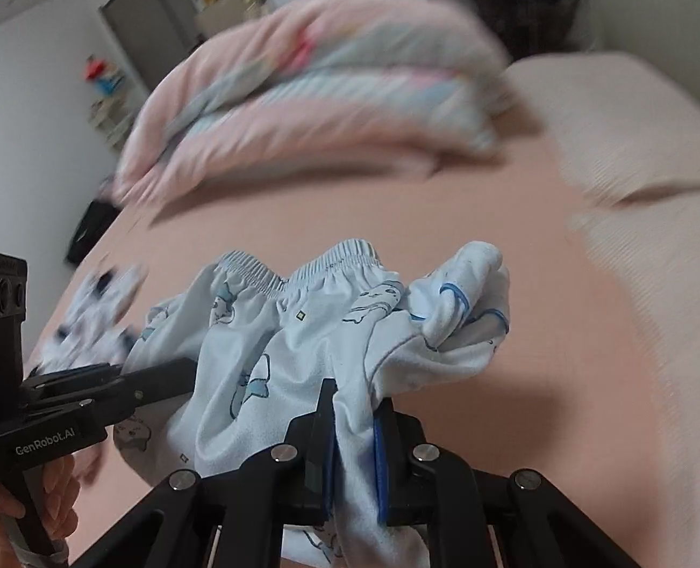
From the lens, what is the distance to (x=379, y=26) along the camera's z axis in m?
0.407

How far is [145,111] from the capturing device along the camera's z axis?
630mm

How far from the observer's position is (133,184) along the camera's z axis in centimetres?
75.1

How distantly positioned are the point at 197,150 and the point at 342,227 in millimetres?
400

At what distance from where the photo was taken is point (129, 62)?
214.6 cm

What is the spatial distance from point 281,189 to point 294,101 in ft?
0.655

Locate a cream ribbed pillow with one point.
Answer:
[652,127]

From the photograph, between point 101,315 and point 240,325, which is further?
point 101,315

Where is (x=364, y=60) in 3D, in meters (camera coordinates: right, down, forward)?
(0.021, -0.369, 0.456)

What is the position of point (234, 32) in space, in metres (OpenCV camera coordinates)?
(-0.232, -0.505, 0.491)

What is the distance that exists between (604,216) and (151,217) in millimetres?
1129

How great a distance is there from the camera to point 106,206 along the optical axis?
1.998 m

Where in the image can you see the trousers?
(302, 353)

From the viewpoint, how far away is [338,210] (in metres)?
0.524

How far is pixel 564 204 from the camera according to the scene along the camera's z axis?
0.367 metres

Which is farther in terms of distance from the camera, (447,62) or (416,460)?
(447,62)

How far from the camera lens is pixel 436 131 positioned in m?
0.451

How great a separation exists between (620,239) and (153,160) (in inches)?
38.53

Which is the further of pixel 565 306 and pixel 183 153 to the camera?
pixel 183 153
